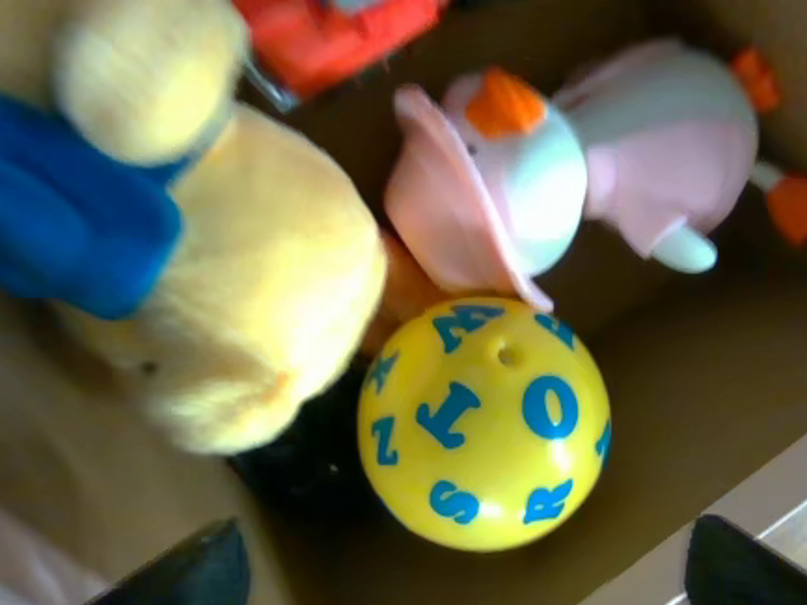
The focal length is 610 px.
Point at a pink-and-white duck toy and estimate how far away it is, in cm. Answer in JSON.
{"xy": [629, 151], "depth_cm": 15.5}
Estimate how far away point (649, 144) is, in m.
0.155
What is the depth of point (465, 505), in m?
0.135
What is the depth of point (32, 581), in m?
0.084
